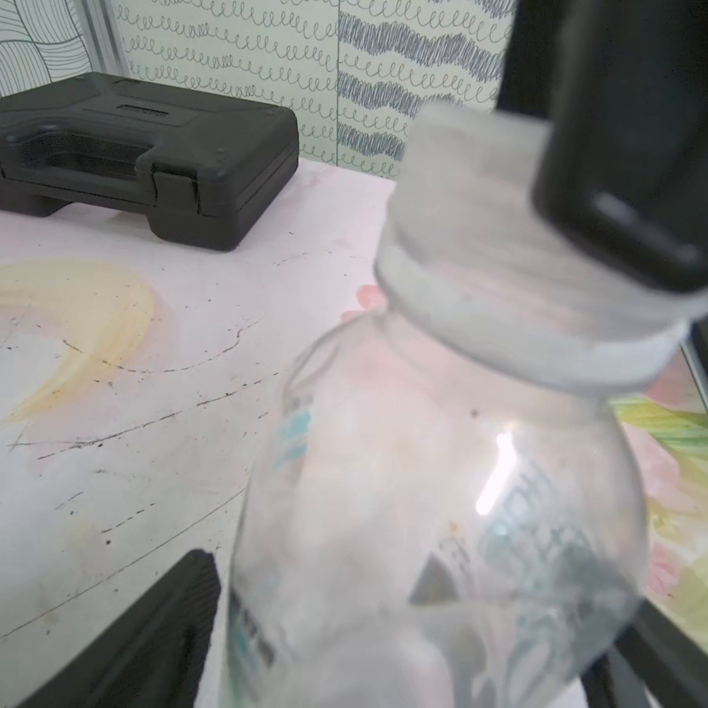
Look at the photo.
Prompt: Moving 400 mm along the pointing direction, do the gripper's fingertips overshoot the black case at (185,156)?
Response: yes

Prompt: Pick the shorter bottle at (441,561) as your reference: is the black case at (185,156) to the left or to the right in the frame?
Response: left

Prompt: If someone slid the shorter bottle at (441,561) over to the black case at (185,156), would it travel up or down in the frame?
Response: up

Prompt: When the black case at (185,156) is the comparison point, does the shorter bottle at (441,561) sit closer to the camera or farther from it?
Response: closer

